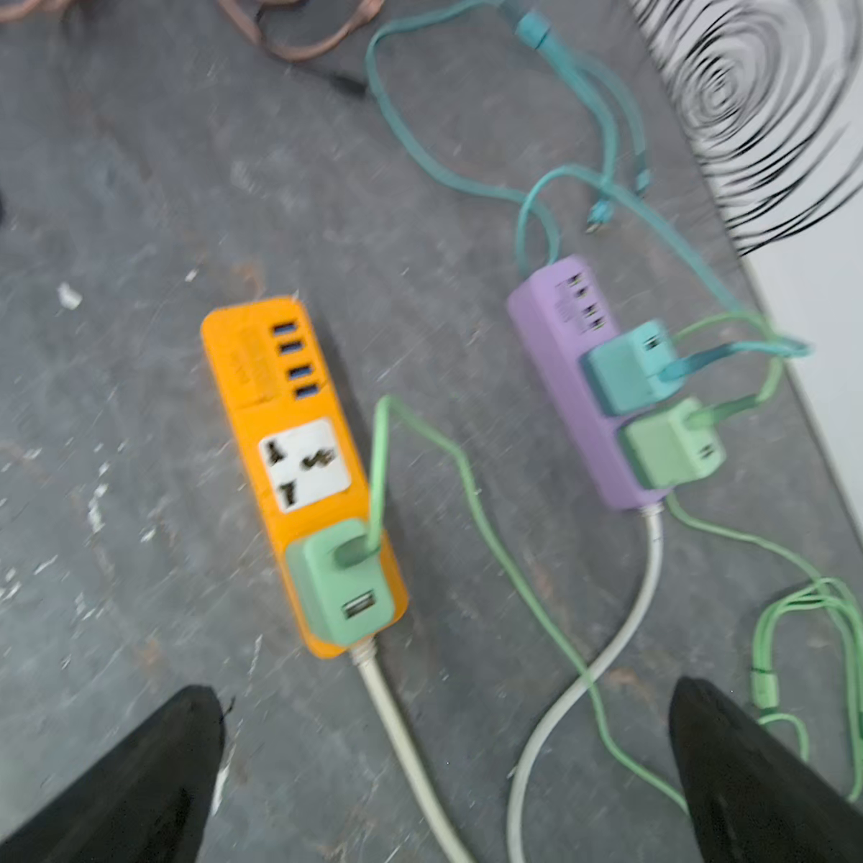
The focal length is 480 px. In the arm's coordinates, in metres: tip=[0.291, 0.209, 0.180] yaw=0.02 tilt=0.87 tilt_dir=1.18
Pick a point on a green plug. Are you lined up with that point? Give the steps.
Green plug: pixel (342, 591)
Spot straight below the gripper: (295, 637)
Gap right in the picture ≈ 0.010 m
Gap up in the picture ≈ 0.020 m
Picture right, in the arm's axes = (cos(yaw), sin(yaw)) = (cos(0.02), sin(0.02)) = (1.000, 0.020)
Picture up, in the arm's axes = (-sin(yaw), cos(yaw)) = (-0.020, 1.000)
Move = gap right × picture right + gap up × picture up = 0.010 × (1.000, 0.020) + 0.020 × (-0.020, 1.000) = (0.010, 0.020) m
New position = tip + move = (0.291, 0.209) + (0.010, 0.020) = (0.301, 0.229) m
Length of the move = √(0.010² + 0.020²) = 0.022 m
Lined up (within 0.02 m)? 0.022 ≥ 0.02, so no
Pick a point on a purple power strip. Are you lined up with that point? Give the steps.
Purple power strip: pixel (558, 310)
Spot straight below the gripper: (295, 637)
Gap right in the picture ≈ 0.142 m
Gap up in the picture ≈ 0.181 m
Picture right, in the arm's axes = (cos(yaw), sin(yaw)) = (cos(0.02), sin(0.02)) = (1.000, 0.020)
Picture up, in the arm's axes = (-sin(yaw), cos(yaw)) = (-0.020, 1.000)
Move = gap right × picture right + gap up × picture up = 0.142 × (1.000, 0.020) + 0.181 × (-0.020, 1.000) = (0.138, 0.184) m
New position = tip + move = (0.291, 0.209) + (0.138, 0.184) = (0.429, 0.393) m
Length of the move = √(0.138² + 0.184²) = 0.230 m
Lined up (within 0.02 m)? 0.230 ≥ 0.02, so no
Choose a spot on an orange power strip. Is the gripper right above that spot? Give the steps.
Orange power strip: pixel (270, 372)
Spot straight below the gripper: (295, 637)
Gap right in the picture ≈ -0.027 m
Gap up in the picture ≈ 0.113 m
Picture right, in the arm's axes = (cos(yaw), sin(yaw)) = (cos(0.02), sin(0.02)) = (1.000, 0.020)
Picture up, in the arm's axes = (-sin(yaw), cos(yaw)) = (-0.020, 1.000)
Move = gap right × picture right + gap up × picture up = -0.027 × (1.000, 0.020) + 0.113 × (-0.020, 1.000) = (-0.029, 0.112) m
New position = tip + move = (0.291, 0.209) + (-0.029, 0.112) = (0.262, 0.321) m
Length of the move = √((-0.029)² + 0.112²) = 0.116 m
Lined up (within 0.02 m)? 0.116 ≥ 0.02, so no
